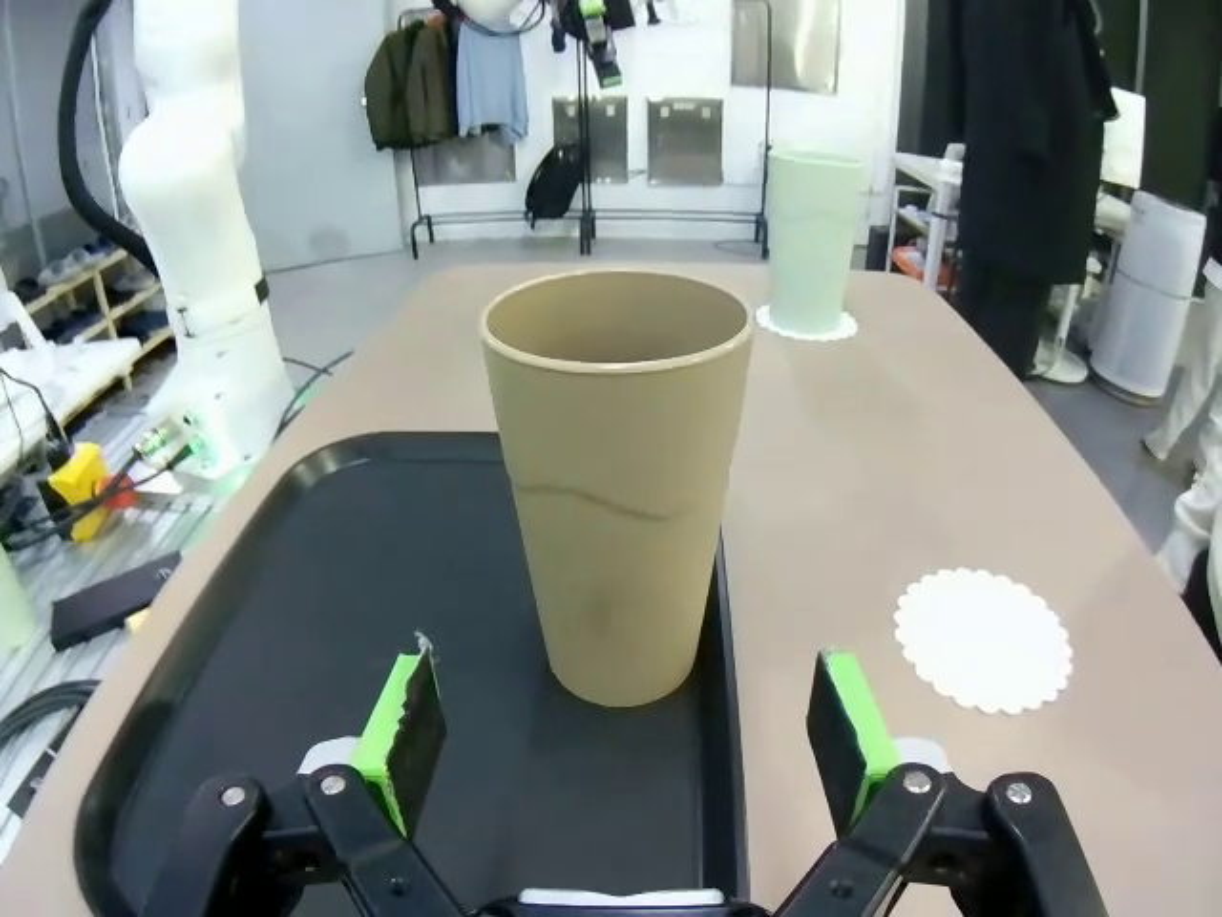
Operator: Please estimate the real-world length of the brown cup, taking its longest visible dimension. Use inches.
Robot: 6.4
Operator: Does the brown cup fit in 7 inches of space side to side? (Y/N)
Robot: Y
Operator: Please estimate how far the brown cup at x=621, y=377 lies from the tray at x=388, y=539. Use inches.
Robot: 9.2
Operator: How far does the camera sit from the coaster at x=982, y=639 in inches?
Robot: 11.8
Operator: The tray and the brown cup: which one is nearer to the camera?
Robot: brown cup
